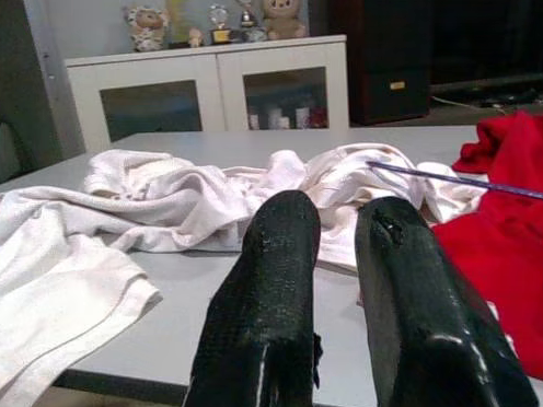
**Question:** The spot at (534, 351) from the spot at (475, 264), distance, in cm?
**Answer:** 10.9 cm.

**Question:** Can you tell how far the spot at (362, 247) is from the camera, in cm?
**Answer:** 8.9 cm.

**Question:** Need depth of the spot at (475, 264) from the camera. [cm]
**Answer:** 34.2 cm.

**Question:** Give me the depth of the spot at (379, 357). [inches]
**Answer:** 2.9 in.

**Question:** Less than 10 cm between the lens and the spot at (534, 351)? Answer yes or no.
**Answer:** No.

